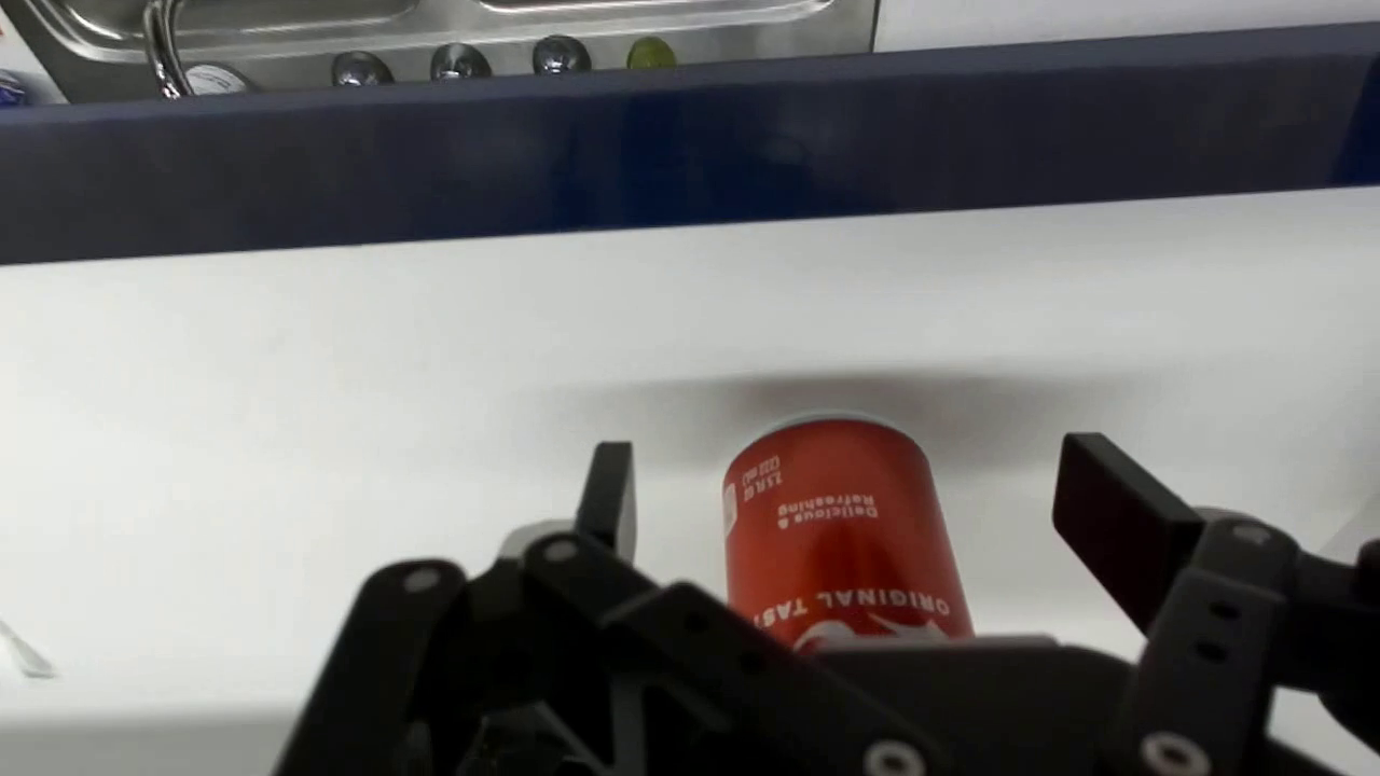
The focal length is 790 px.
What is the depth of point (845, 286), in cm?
17.2
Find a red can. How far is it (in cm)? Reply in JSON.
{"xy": [836, 537], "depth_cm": 17.6}
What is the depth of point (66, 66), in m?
0.808
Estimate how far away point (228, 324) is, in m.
0.178
